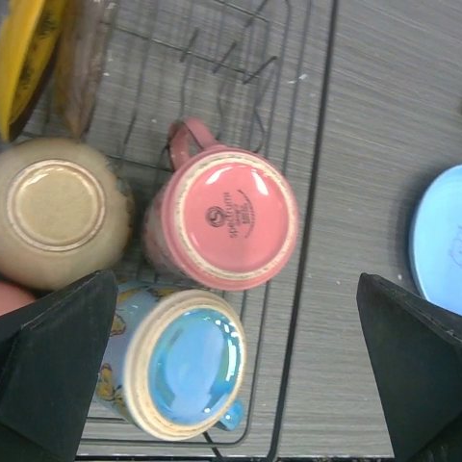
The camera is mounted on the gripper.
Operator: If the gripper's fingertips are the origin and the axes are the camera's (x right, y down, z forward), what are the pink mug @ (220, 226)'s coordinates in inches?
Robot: (-0.4, -0.8, 3.7)
